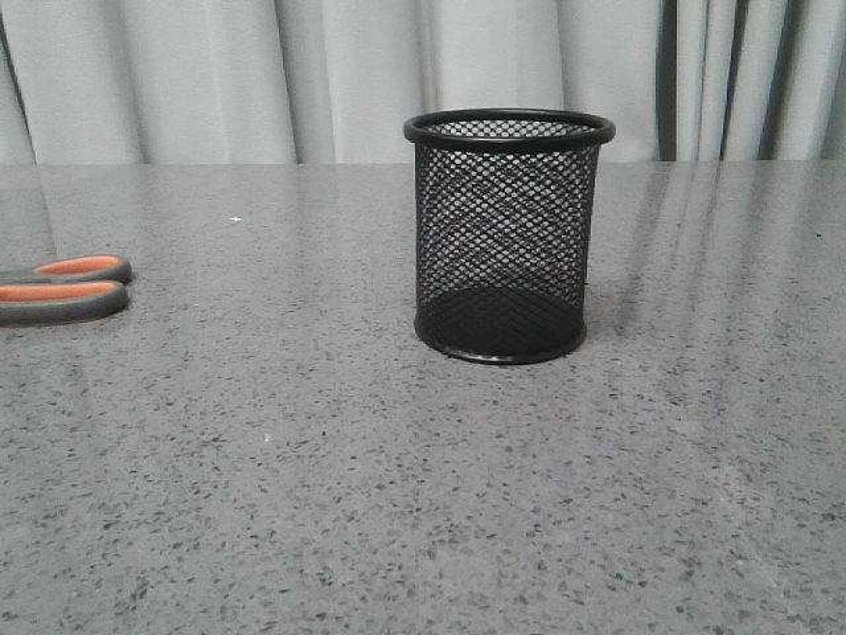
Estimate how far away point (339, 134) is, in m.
0.668
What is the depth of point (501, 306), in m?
0.271
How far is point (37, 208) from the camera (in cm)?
68.1
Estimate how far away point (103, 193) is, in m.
0.684
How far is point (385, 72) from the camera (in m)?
0.639
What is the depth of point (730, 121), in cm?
68.7
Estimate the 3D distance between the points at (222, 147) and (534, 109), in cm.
33.4
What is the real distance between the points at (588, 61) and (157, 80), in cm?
45.4
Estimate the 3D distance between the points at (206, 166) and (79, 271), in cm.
36.4
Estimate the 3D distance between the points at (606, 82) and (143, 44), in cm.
48.4
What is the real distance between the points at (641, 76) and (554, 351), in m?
0.500
